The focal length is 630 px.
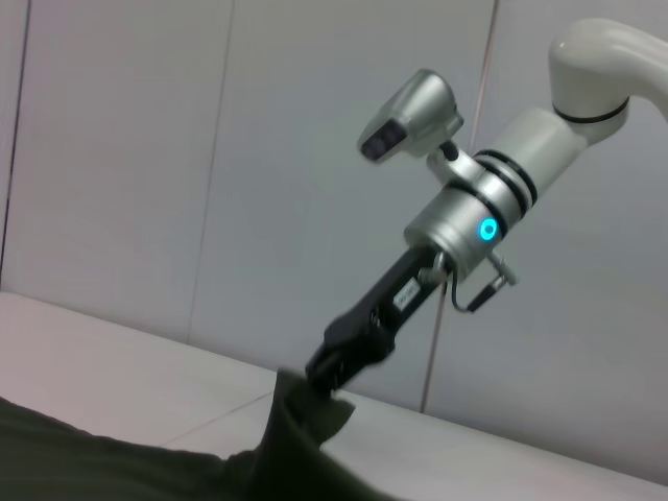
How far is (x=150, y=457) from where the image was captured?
532mm

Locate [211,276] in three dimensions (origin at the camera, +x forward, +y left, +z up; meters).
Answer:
(0.895, 0.163, -0.031)

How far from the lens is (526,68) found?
0.712m

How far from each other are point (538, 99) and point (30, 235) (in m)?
0.784

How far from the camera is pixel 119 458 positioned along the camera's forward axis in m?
0.527

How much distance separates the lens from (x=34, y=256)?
1.022 meters

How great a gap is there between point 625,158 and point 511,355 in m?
0.248

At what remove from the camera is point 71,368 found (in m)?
0.741

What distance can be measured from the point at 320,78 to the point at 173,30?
0.241 m

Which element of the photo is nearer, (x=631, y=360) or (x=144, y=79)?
(x=631, y=360)

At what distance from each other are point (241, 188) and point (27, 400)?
0.375 metres

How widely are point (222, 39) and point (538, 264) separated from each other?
1.662 feet

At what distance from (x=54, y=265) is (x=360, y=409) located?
556 mm

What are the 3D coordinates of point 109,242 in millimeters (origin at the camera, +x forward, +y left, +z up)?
(963, 328, 17)

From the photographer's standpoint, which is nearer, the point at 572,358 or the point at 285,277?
the point at 572,358

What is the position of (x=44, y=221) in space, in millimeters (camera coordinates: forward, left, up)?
(1010, 444, 50)

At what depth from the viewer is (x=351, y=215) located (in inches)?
31.64

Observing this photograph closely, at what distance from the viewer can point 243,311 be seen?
0.876m

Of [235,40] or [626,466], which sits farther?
[235,40]

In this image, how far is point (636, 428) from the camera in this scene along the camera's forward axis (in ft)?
2.259

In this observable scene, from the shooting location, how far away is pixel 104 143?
95.5 centimetres
